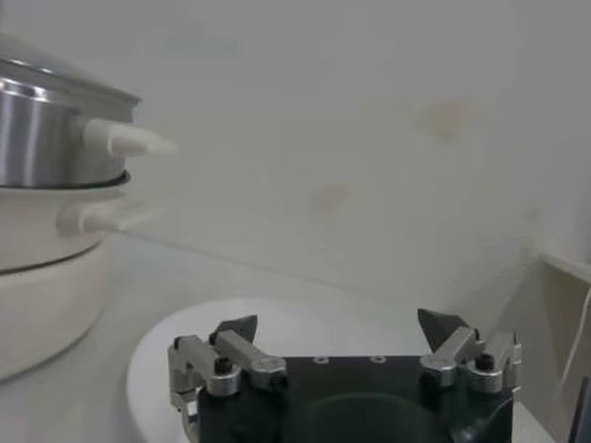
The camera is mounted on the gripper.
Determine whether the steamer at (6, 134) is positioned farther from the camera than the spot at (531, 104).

no

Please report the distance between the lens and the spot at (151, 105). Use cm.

around 65.1 cm

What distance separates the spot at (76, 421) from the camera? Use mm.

around 274 mm

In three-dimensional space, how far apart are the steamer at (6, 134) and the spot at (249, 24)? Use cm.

around 46.4 cm

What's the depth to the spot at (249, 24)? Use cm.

around 61.8 cm

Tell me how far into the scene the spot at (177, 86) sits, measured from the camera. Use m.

around 0.642 m

